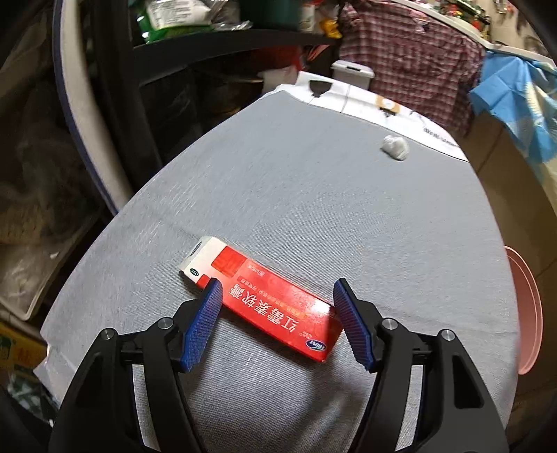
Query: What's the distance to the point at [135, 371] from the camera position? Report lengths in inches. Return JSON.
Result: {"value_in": 3.8}
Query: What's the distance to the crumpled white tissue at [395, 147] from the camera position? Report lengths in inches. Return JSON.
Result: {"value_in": 10.6}
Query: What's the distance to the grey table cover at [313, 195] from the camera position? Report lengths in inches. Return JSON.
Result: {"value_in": 8.3}
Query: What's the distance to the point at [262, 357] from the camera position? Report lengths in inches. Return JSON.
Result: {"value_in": 4.6}
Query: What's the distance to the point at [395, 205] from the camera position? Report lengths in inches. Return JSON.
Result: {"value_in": 8.4}
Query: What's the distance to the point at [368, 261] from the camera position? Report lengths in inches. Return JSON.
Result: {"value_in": 6.6}
